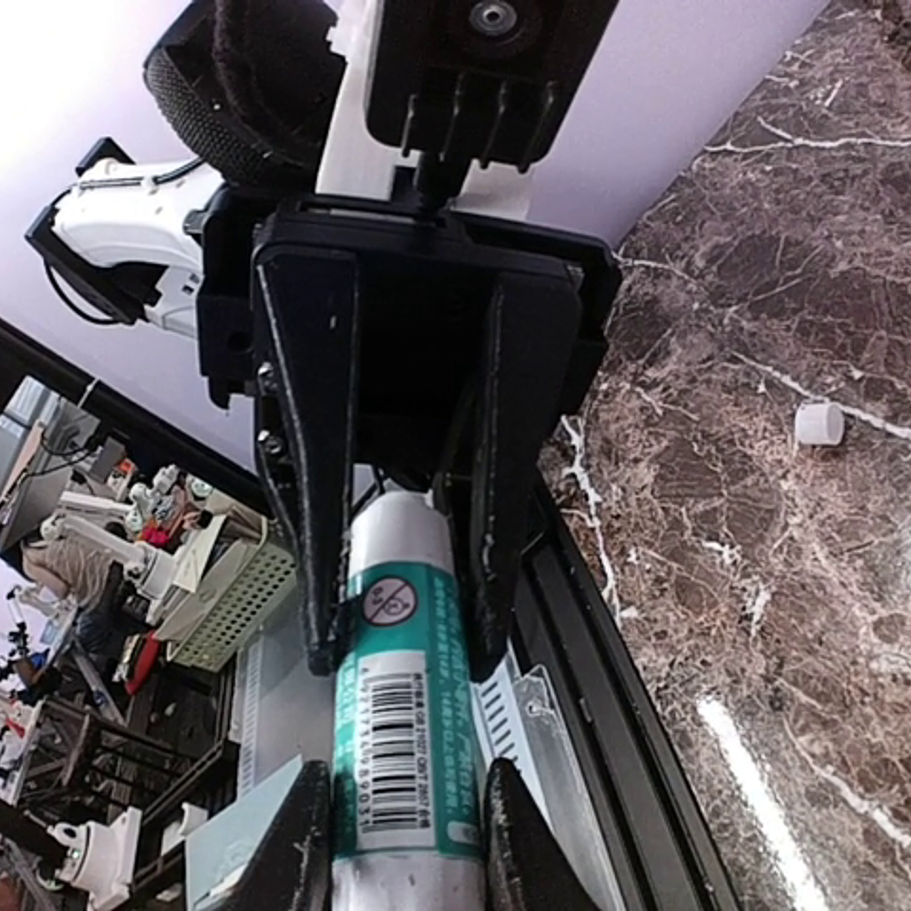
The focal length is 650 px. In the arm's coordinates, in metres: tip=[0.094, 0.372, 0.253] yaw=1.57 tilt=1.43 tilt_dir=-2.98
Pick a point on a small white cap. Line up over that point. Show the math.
Small white cap: at (817, 418)
Spot straight below the gripper: (844, 878)
Error right in the picture ≈ 0.091 m (as if seen from straight overhead; perspective puts the point's pixel left of the landing spot)
Error up in the picture ≈ 0.219 m
Picture right, in the arm's axes = (cos(yaw), sin(yaw)) = (cos(1.57), sin(1.57)) = (0.001, 1.000)
Picture up, in the arm's axes = (-sin(yaw), cos(yaw)) = (-1.000, 0.001)
Move = error right × picture right + error up × picture up = 0.091 × (0.001, 1.000) + 0.219 × (-1.000, 0.001) = (-0.219, 0.091) m
Goal = tip + move = (0.094, 0.372) + (-0.219, 0.091) = (-0.125, 0.463) m
Length of the move = √((-0.219)² + 0.091²) = 0.237 m
Lined up to begin with (within 0.02 m)? 0.237 ≥ 0.02, so no
